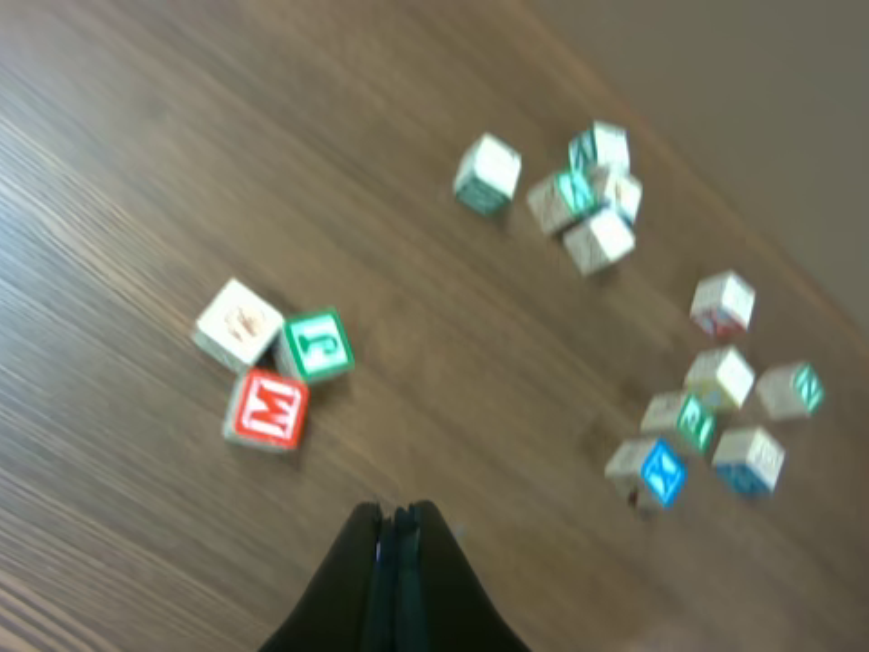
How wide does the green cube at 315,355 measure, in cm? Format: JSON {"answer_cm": 3.7}
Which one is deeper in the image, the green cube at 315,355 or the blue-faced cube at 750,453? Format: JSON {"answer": "blue-faced cube"}
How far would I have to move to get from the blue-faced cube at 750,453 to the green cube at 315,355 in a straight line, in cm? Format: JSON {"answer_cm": 30.6}
